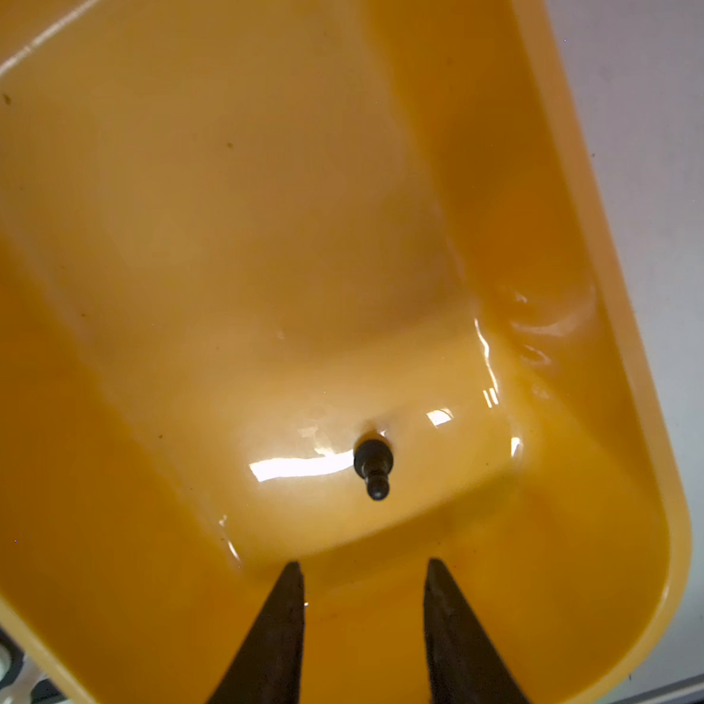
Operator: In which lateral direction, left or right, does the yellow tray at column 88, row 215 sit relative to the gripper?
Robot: left
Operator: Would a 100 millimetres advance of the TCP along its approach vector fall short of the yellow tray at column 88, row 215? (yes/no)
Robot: no
